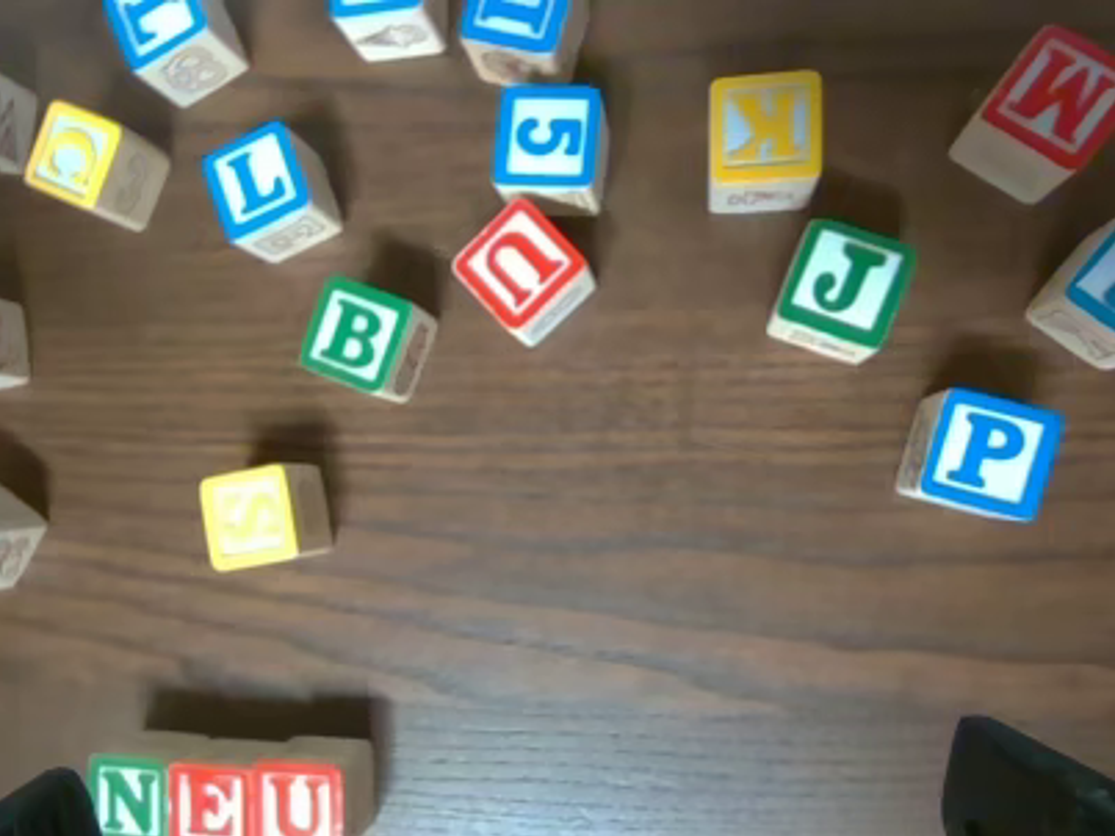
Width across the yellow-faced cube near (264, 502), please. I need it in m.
0.038 m
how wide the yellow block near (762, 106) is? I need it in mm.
29 mm
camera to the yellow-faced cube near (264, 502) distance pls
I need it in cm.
28.4 cm
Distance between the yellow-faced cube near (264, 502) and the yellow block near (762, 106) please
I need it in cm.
18.8 cm
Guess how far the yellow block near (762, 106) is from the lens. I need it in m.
0.250 m
